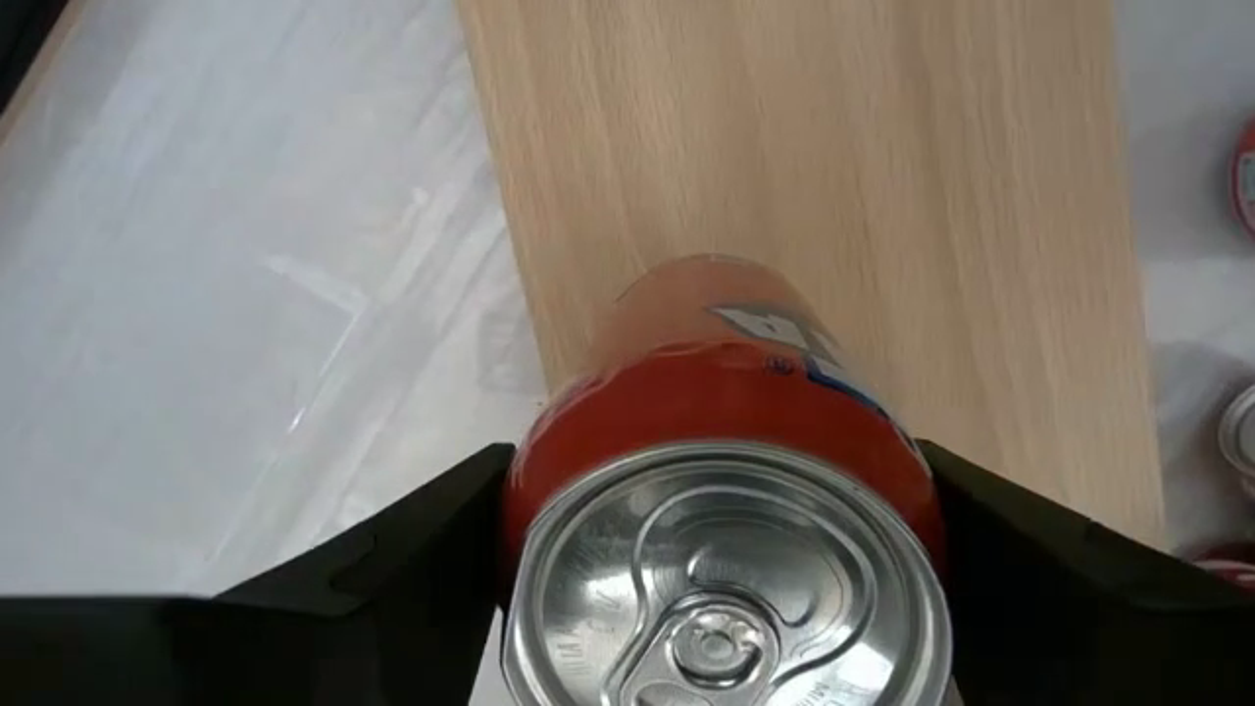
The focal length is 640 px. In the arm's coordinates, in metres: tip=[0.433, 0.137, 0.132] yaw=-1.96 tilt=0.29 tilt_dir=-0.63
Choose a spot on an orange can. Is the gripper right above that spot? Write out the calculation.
Orange can: pixel (726, 489)
Where the gripper would land: (691, 470)
Error right in the picture ≈ -0.001 m
Error up in the picture ≈ 0.006 m, after correcting for the viewing angle (in raw pixels, the point is below the landing spot)
Picture right, in the arm's axes = (cos(yaw), sin(yaw)) = (cos(-1.96), sin(-1.96)) = (-0.379, -0.925)
Picture up, in the arm's axes = (-sin(yaw), cos(yaw)) = (0.925, -0.379)
Move = error right * picture right + error up * picture up = -0.001 * (-0.379, -0.925) + 0.006 * (0.925, -0.379) = (0.006, -0.001) m
Goal = tip + move = (0.433, 0.137) + (0.006, -0.001) = (0.439, 0.136) m
Distance to move = sqrt(0.006^2 + (-0.001)^2) = 0.006 m
Lined up (within 0.02 m)? 0.006 < 0.02, so yes
